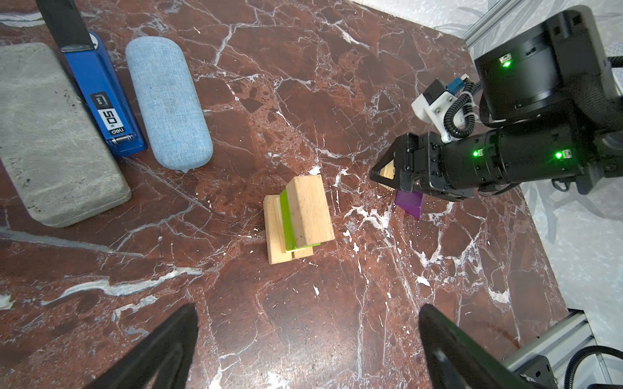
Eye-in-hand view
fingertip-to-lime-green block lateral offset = 0.02 metres to the left
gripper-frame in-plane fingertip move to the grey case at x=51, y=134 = 0.23 metres to the left and 0.04 metres up
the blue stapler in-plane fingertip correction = 0.20 metres to the left and 0.07 metres up
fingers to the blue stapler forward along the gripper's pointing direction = 0.17 metres
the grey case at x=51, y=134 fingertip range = 0.28 metres
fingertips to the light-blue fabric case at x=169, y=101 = 0.26 metres
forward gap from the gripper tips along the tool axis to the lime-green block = 0.14 metres
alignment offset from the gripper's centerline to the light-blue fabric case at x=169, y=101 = 0.15 metres to the left and 0.07 metres up
